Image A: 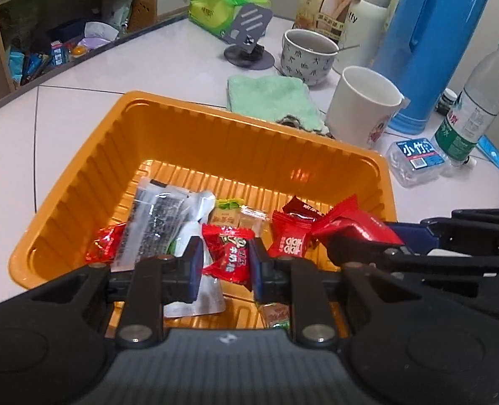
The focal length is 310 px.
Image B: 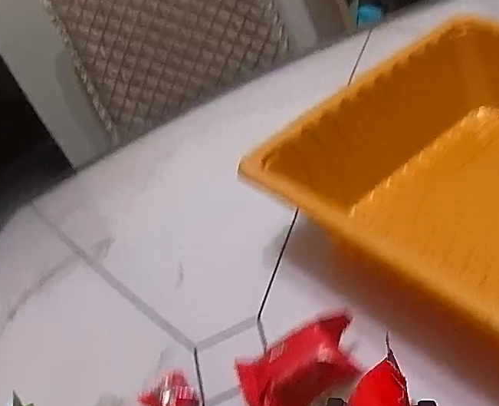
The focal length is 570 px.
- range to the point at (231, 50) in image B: 118.4 centimeters
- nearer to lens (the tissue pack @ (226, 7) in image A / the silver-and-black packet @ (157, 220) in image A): the silver-and-black packet
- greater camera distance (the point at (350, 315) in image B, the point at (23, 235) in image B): the point at (23, 235) in image B
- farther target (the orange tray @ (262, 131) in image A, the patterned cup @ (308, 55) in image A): the patterned cup
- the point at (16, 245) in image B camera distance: 58.9 centimeters
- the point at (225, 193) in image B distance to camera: 47.0 centimeters
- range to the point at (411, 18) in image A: 30.5 centimeters
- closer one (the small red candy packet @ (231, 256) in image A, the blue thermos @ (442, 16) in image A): the small red candy packet
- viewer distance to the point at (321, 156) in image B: 36.4 centimeters
